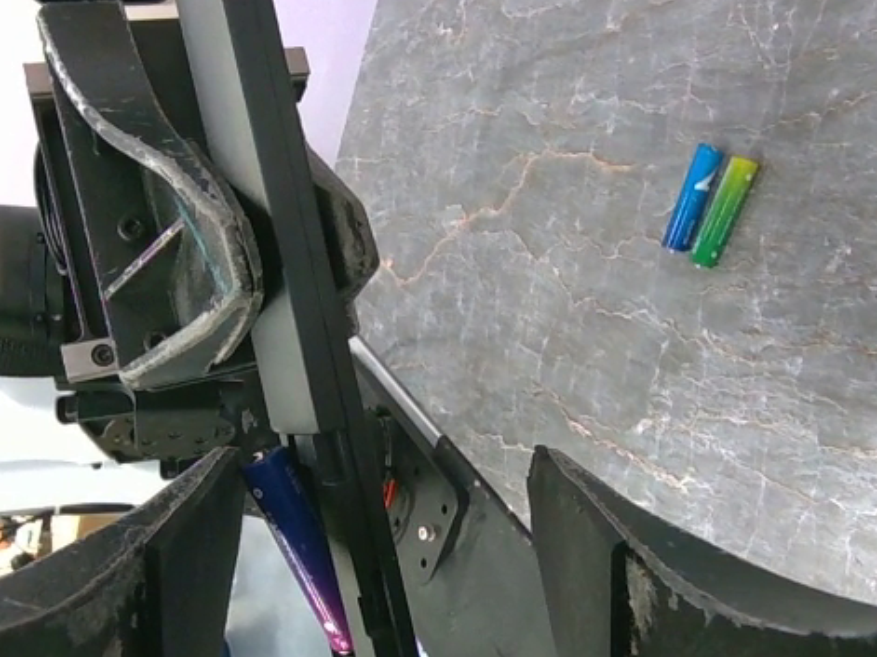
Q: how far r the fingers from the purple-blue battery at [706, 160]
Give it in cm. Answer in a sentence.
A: The distance separating the purple-blue battery at [706, 160] from the fingertips is 21cm.
